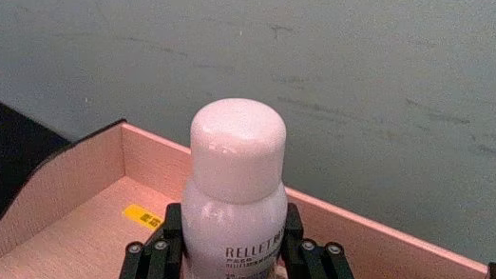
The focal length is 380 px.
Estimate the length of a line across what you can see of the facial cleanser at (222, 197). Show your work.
True size ~ 3.9 cm
Edges: (181, 199), (285, 196)
Apparent size = sqrt((285 - 181)**2 + (199 - 196)**2) = 104 px
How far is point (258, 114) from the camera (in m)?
0.127
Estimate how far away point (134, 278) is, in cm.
12.5
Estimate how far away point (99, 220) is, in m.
0.291
